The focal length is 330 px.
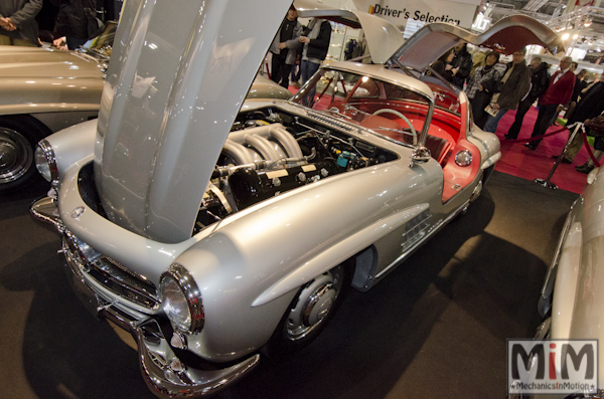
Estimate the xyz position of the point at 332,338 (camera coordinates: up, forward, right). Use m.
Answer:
(-0.82, 1.94, 0.18)

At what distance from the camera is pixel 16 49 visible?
120 inches

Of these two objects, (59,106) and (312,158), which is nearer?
(312,158)

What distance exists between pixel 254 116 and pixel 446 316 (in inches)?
82.5

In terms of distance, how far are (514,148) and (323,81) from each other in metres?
5.60

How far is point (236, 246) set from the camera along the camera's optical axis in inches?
47.2

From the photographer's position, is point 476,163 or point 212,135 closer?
point 212,135

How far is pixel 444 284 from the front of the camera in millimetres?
2559

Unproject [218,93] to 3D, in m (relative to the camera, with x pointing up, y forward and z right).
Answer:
(0.38, 1.19, -0.30)

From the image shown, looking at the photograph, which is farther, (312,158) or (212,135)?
(312,158)

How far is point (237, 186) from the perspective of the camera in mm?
1740

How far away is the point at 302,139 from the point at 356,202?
101 centimetres

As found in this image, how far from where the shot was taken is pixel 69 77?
111 inches

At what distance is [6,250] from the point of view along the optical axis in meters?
2.16

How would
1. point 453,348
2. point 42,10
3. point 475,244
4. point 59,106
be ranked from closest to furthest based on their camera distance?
point 453,348 → point 59,106 → point 475,244 → point 42,10

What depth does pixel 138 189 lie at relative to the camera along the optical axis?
1359mm

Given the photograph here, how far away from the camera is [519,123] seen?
7004 millimetres

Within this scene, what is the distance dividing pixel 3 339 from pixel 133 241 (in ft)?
3.40

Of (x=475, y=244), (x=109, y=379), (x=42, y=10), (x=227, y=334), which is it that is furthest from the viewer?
(x=42, y=10)

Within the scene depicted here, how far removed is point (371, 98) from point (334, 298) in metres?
2.04

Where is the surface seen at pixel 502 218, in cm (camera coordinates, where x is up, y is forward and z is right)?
(-22, 381, 232)

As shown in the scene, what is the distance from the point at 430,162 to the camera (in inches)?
86.8

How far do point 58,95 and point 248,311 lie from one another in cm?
265
